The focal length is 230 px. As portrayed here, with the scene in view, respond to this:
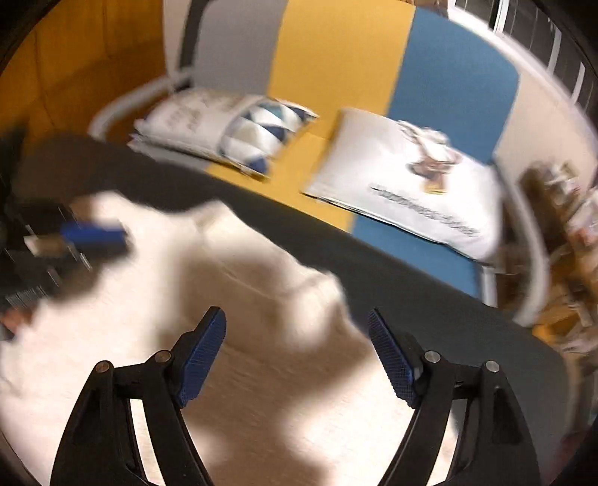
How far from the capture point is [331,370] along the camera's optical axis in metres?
0.137

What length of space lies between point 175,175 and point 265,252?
0.176 meters

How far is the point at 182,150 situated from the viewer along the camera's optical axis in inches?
21.01

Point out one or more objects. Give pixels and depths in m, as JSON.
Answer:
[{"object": "sweater", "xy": [243, 318], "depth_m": 0.150}]

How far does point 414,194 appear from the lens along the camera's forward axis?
43.8 cm

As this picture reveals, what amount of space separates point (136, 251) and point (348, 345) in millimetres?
185

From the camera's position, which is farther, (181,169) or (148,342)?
(181,169)

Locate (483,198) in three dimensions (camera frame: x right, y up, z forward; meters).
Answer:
(0.470, 0.127, 0.417)

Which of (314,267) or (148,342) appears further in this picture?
(314,267)

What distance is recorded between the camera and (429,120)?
19.70 inches

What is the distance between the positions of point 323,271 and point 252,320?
7.8 centimetres

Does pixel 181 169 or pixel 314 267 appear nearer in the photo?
pixel 314 267

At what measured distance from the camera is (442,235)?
443 mm

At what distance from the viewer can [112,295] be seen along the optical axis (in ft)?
0.462

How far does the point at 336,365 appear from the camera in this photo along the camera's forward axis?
0.139 metres

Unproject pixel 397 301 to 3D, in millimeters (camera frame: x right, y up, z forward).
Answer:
(93, -46, 189)

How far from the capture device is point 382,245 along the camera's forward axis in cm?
45.4

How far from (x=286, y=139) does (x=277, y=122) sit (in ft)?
0.178
